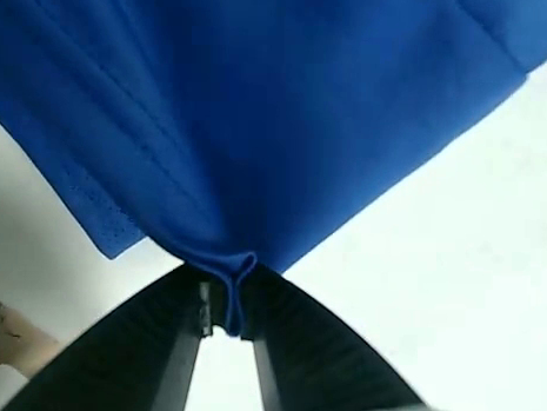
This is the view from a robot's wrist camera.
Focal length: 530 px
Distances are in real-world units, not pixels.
<question>How far is the spot at [45, 350] from the spot at [340, 197]? Tell me briefly.</question>
<answer>3.9 inches or so.</answer>
<question>Please report the distance between the lens and the spot at [45, 350]. Tell me briefly.</question>
<answer>The spot at [45, 350] sits about 6.3 inches away.</answer>
<question>How much distance separates the camera from the spot at [340, 197]? Tell me briefly.</question>
<answer>5.5 inches from the camera.</answer>
